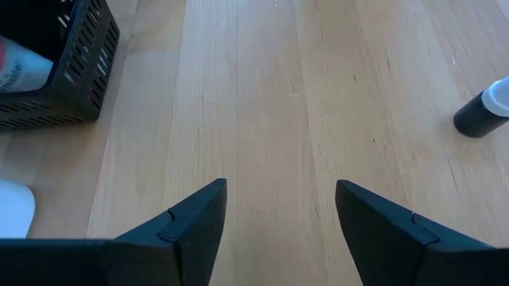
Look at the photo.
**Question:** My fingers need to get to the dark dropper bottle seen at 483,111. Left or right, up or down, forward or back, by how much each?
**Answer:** Right by 107mm, up by 27mm, forward by 33mm

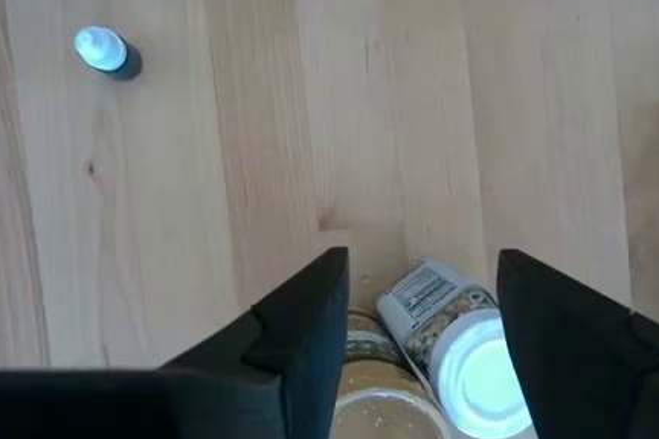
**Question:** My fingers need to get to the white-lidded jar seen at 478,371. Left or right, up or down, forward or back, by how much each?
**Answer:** Right by 24mm, down by 68mm, forward by 47mm

